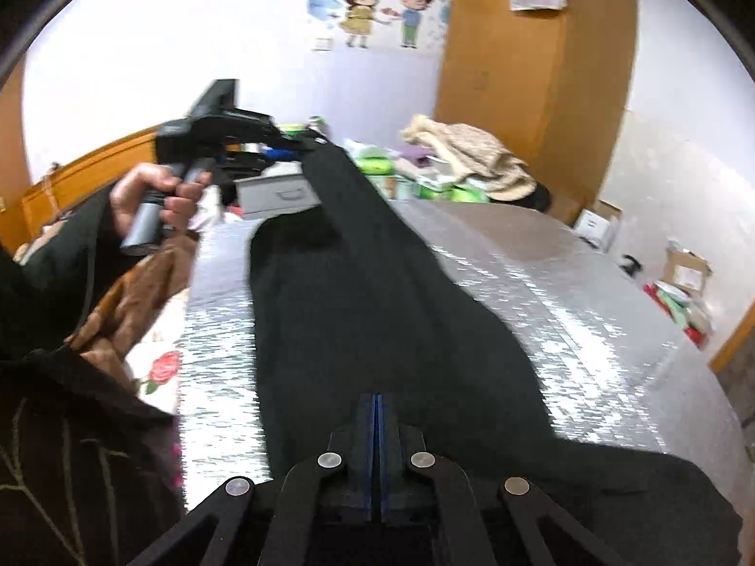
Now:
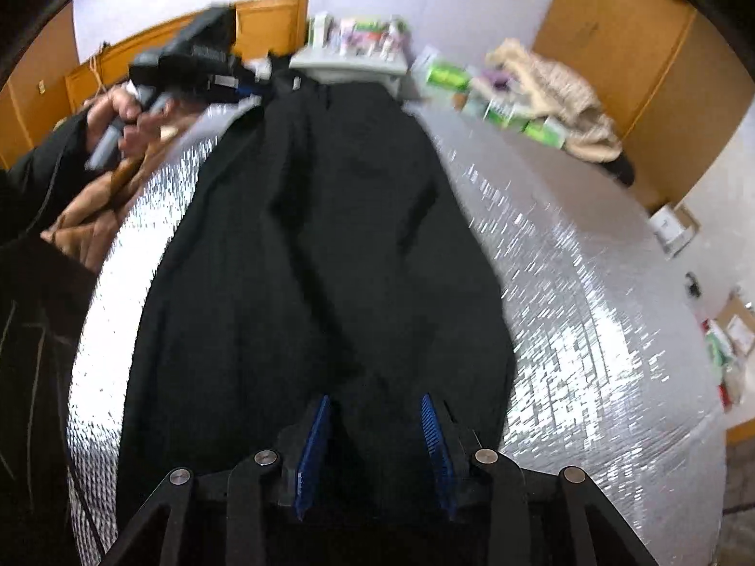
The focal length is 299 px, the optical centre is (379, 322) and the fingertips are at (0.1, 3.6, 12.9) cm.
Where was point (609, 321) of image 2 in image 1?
[566, 314]
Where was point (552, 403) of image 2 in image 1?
[551, 374]
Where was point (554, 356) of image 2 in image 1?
[538, 347]
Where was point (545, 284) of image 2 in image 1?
[516, 307]
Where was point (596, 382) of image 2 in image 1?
[573, 353]
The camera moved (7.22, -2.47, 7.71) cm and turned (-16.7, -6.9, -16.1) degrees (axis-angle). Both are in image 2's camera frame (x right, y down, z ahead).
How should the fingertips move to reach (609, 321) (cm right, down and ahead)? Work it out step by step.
Same point in image 1: (566, 314)
Lens distortion: too large to triangulate
Estimated depth ≈ 19.3 cm
Right of the camera ≈ 19.0 cm
Down from the camera ≈ -0.1 cm
From the fingertips = (right, down, depth) − fingertips = (19.0, -0.1, 19.3) − (0.1, 3.6, 12.9) = (18.9, -3.7, 6.4) cm
Would the fingertips close on that exact spot? no
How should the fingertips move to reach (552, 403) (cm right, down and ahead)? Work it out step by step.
Same point in image 1: (551, 374)
Lens distortion: too large to triangulate
Estimated depth ≈ 15.4 cm
Right of the camera ≈ 10.5 cm
Down from the camera ≈ 4.9 cm
From the fingertips = (right, down, depth) − fingertips = (10.5, 4.9, 15.4) − (0.1, 3.6, 12.9) = (10.4, 1.3, 2.5) cm
Would the fingertips close on that exact spot? no
